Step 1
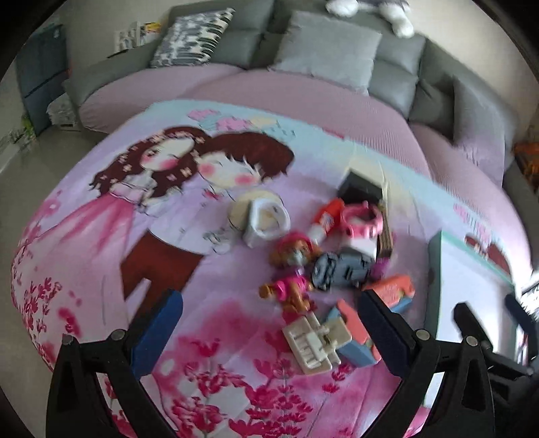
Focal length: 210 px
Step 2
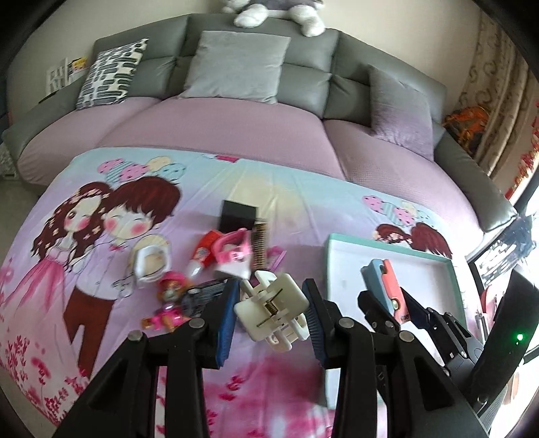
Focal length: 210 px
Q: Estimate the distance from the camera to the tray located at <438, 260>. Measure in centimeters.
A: 30.6
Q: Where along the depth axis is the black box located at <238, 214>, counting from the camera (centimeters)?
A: 27.8
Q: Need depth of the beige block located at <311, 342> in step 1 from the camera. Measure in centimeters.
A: 13.0
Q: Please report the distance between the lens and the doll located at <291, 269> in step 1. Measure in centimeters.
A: 17.4
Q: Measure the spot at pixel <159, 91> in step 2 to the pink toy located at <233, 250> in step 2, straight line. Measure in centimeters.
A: 105.4
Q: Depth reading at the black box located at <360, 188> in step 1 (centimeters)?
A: 23.5
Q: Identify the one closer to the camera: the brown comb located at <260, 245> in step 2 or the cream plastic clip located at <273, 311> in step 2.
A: cream plastic clip
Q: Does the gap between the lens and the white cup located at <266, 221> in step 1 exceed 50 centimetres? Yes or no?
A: No
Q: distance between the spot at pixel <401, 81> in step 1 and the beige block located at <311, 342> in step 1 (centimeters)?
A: 106.8
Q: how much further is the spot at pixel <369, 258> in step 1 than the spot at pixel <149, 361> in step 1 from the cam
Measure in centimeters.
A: 13.6
